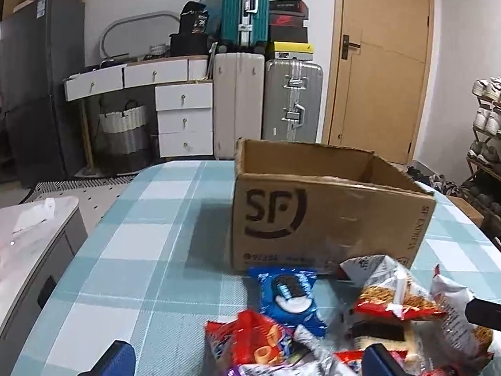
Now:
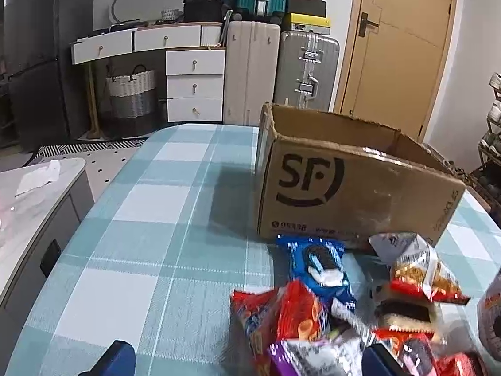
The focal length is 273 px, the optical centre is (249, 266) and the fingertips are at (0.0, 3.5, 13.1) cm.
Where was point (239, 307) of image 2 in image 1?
[211, 336]
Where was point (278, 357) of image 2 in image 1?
out of view
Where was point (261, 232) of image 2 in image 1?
[234, 264]
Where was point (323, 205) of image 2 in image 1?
[291, 235]
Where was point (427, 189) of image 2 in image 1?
[395, 209]
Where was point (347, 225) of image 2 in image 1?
[317, 252]
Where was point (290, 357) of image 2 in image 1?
out of view
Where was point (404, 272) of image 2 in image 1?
[371, 294]
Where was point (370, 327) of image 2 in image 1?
[338, 349]
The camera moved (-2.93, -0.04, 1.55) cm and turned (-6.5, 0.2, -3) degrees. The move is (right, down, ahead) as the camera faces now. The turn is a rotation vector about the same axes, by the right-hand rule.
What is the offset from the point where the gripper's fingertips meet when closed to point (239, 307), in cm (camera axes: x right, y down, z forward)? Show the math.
Same point in image 1: (211, 336)
Lens distortion: small
Without the rotation = (211, 336) rotated by (6.5, -0.2, 3) degrees = (208, 302)
Disparity in x = 208 − 239 = -31 px
Pixels from centre = 208 − 249 = -41 px
Depth = (focal length × move right − pixels from centre × move ahead) ÷ disparity = (273 × (-2.93) − (-41) × 1.55) ÷ (-31) = (-799.89 − (-63.55)) ÷ (-31) = -736.34 ÷ (-31) = 23.8 cm
Right of the camera = (x − centre x) × depth ÷ focal length = (239 − 249) × 23.8 ÷ 273 = -0.9 cm
Down from the camera = (y − centre y) × depth ÷ focal length = (307 − 266) × 23.8 ÷ 273 = 3.6 cm
From the fingertips = (right, down, depth) − fingertips = (-0.9, 3.6, 23.8) − (0.0, 3.5, 13.1) = (-0.9, 0.1, 10.7) cm
Is that point where the fingertips would close? no
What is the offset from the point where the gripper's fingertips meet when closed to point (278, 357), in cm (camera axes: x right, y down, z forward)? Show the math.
Same point in image 1: out of view, so can't triangulate
Depth by eye ≈ 15.4 cm
Right of the camera ≈ 1.7 cm
Down from the camera ≈ 5.3 cm
From the fingertips = (right, down, depth) − fingertips = (1.7, 5.3, 15.4) − (0.0, 3.5, 13.1) = (1.7, 1.8, 2.3) cm
Is that point where the fingertips would close? no
